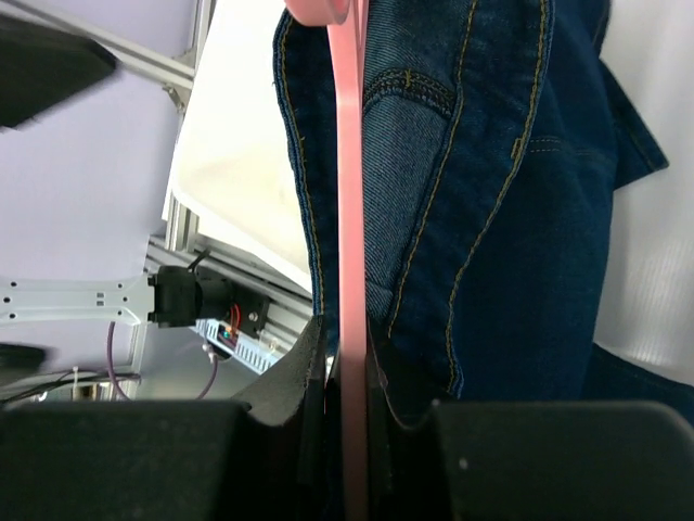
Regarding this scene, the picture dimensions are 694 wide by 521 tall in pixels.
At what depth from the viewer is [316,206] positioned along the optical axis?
5.89 inches

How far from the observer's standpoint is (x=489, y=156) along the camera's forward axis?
6.89 inches

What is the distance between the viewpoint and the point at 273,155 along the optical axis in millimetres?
600

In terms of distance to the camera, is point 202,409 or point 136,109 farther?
point 136,109

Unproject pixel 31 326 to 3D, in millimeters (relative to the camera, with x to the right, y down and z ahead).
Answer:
(-577, 110, 758)

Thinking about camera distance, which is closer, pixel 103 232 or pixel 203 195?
pixel 203 195

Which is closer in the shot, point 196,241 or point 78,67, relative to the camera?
point 78,67

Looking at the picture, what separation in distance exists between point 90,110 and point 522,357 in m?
0.82

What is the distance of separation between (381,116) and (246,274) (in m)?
0.56

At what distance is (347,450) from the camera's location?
3.98 inches

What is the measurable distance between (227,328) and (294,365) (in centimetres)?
64.5

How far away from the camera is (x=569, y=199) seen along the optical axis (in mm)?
264

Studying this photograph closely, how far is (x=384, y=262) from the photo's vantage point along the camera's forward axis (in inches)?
5.94

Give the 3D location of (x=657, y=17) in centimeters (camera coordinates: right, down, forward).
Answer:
(23.7, -19.1, 32.5)

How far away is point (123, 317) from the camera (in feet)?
1.76

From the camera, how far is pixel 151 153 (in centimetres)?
84.9

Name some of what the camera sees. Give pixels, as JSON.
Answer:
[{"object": "pink hanger", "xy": [348, 195]}]

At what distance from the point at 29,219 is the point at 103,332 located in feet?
0.85
